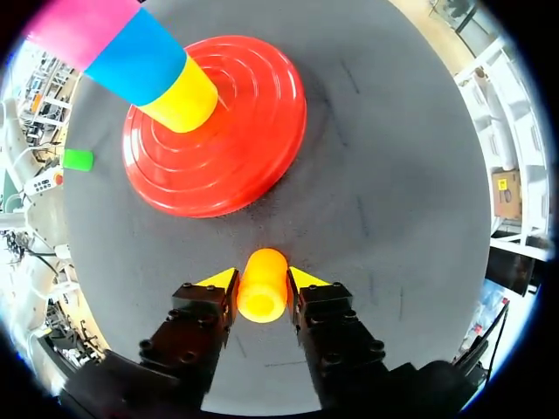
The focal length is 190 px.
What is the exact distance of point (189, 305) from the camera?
0.219ft

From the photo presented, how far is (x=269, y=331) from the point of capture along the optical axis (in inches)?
5.35

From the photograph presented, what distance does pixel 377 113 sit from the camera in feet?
0.393

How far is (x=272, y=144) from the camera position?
4.37 inches

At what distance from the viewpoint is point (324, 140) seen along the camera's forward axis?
127 millimetres

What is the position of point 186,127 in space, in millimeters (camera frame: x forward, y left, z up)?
(113, 58, 54)

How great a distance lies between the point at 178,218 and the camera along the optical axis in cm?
14.5

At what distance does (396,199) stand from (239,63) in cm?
16.2

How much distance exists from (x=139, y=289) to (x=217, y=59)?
0.246m

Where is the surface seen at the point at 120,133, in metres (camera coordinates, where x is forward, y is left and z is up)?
(0.157, 0.178, 0.085)

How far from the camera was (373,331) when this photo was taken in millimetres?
122

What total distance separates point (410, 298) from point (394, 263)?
4.8cm

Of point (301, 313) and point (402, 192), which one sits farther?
point (402, 192)

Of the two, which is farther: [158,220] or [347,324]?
[158,220]

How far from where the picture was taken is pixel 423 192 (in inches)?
4.54

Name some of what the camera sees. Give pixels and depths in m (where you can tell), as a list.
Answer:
- green cylinder (77,158)
- orange cylinder (262,283): 0.086 m

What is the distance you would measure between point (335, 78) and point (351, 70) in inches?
0.85
